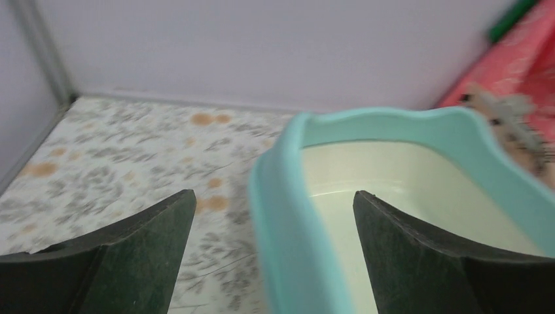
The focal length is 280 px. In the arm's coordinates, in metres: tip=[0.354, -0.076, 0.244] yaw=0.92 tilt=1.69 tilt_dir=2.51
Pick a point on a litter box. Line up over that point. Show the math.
Litter box: at (425, 158)
Where the gripper would land: below the picture
Gap right in the picture ≈ 0.249 m
Gap up in the picture ≈ 0.218 m
Picture right, in the arm's axes = (cos(yaw), sin(yaw)) = (cos(0.92), sin(0.92)) = (0.606, 0.796)
Picture up, in the arm's axes = (-sin(yaw), cos(yaw)) = (-0.796, 0.606)
Move = gap right × picture right + gap up × picture up = 0.249 × (0.606, 0.796) + 0.218 × (-0.796, 0.606) = (-0.023, 0.330) m
Target = tip + move = (0.354, -0.076) + (-0.023, 0.330) = (0.331, 0.254) m
Length of the move = √((-0.023)² + 0.330²) = 0.331 m
Lined up before the move (within 0.02 m)? 0.331 ≥ 0.02, so no
